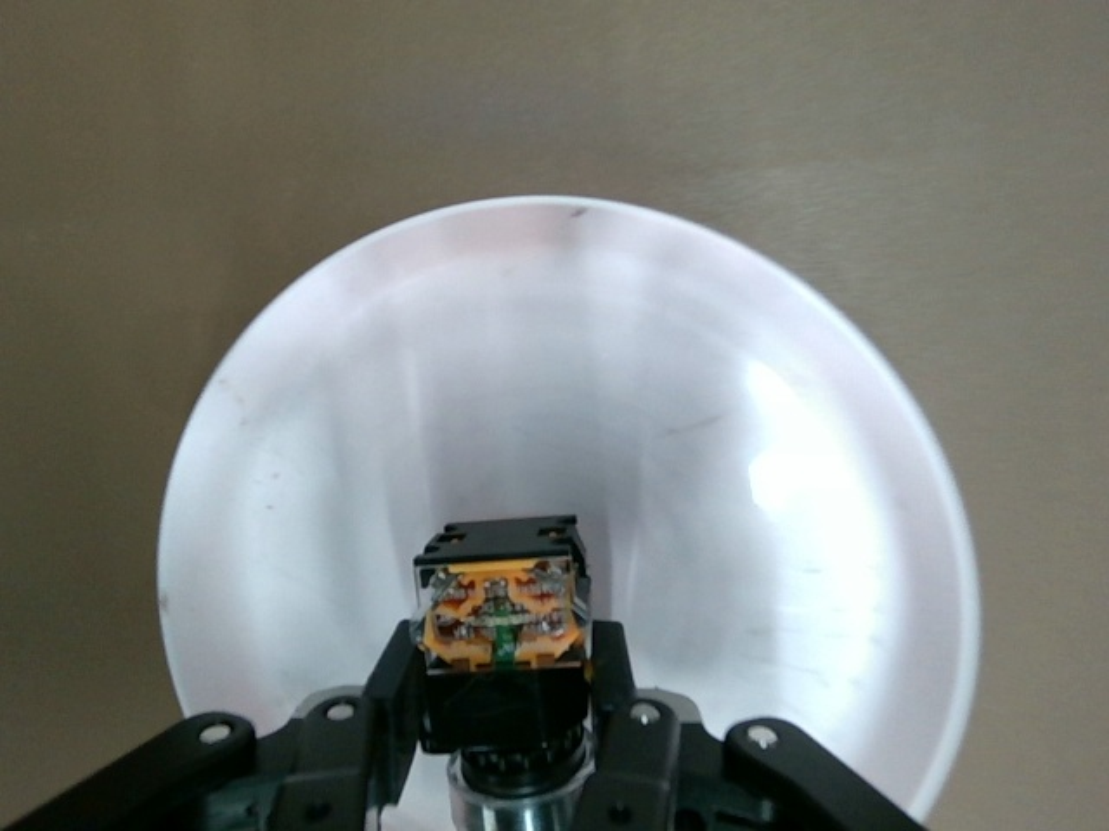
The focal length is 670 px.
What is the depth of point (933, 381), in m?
0.151
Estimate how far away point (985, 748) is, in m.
0.159
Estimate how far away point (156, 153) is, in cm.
16.9
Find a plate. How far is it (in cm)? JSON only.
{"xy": [522, 355], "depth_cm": 16.1}
